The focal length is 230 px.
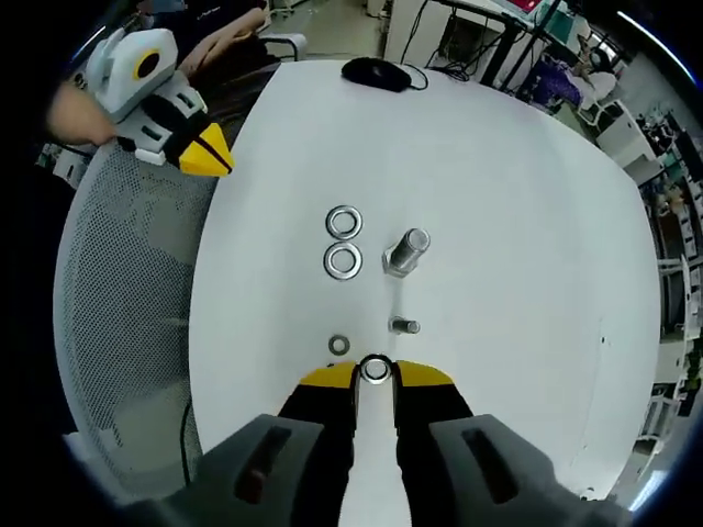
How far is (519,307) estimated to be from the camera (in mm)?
223

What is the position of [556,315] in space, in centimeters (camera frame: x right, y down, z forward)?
(25.0, 7.2, 22.4)

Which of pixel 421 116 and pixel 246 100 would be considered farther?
pixel 246 100

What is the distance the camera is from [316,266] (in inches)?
8.57

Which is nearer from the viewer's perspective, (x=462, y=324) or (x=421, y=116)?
(x=462, y=324)

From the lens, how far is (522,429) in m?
0.186

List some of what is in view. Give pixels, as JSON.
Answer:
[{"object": "grey mesh chair", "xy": [122, 318]}, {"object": "small steel washer", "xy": [377, 371]}]

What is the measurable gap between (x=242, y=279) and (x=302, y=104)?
255mm

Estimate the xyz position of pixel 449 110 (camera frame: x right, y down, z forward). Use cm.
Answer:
(12.9, -23.6, 28.9)

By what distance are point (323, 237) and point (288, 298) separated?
6.8 centimetres

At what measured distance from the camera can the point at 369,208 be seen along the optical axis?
236 mm

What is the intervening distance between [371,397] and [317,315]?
0.095 meters

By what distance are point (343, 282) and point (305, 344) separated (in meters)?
0.068

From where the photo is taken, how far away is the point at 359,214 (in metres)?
0.233

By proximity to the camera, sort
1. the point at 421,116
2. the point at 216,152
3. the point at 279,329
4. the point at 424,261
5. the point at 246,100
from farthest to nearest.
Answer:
the point at 246,100 > the point at 421,116 > the point at 424,261 > the point at 279,329 > the point at 216,152

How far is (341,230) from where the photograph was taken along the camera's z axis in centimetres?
22.8

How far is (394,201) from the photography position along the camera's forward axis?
0.788 feet

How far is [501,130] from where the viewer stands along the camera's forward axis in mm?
292
